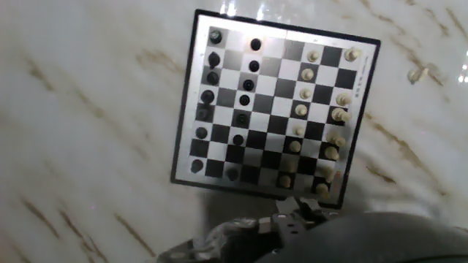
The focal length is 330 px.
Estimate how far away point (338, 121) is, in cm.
40.5
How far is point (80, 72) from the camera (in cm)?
40.3
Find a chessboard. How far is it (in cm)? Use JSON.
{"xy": [278, 77], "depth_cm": 39.3}
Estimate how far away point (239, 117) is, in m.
0.401
